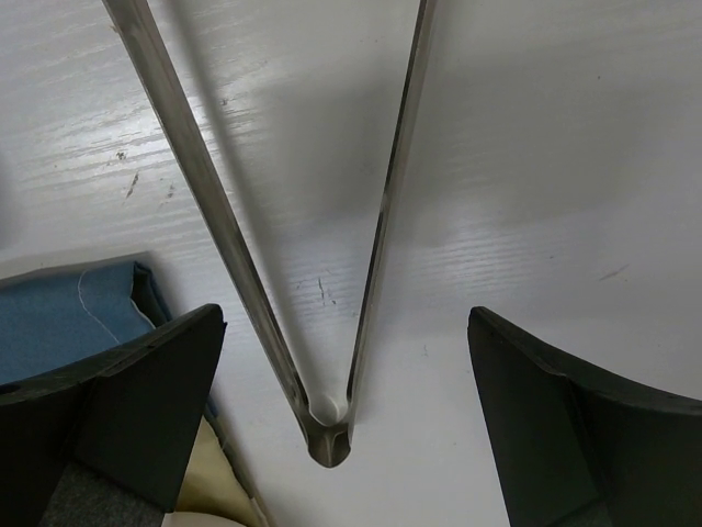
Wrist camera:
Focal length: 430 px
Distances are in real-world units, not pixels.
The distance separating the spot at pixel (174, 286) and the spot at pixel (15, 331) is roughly 6.8cm.
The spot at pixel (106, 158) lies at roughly 16.0cm from the camera.
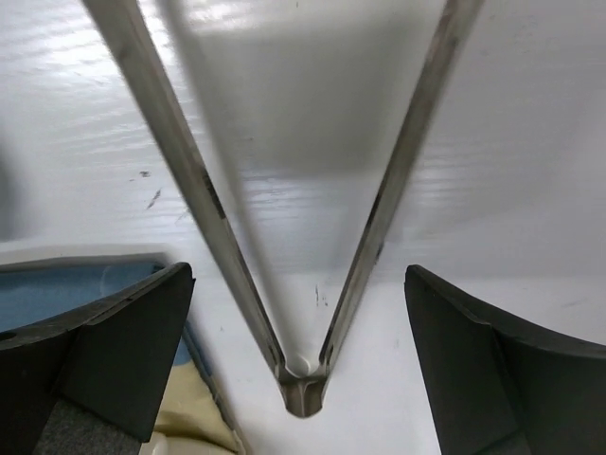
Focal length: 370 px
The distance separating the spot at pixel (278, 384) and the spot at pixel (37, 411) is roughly 16.0cm.
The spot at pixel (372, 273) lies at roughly 17.0cm from the camera.
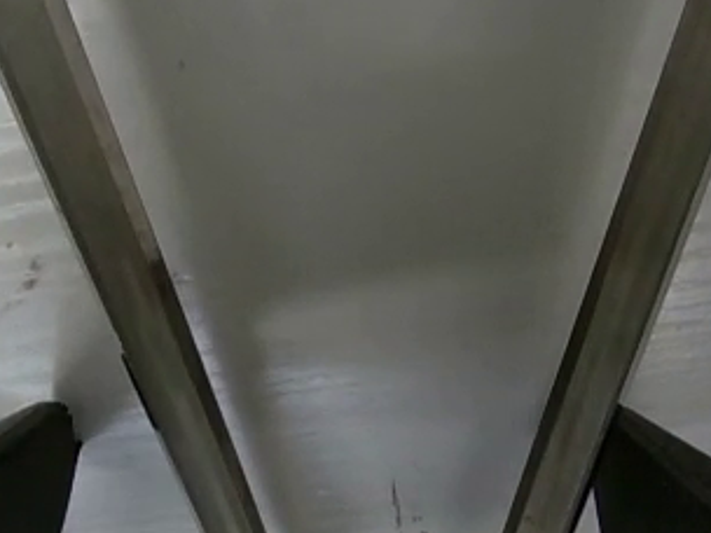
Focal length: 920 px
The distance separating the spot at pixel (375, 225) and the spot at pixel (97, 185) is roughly 4.0cm.
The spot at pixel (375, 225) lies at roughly 13.4cm from the camera.
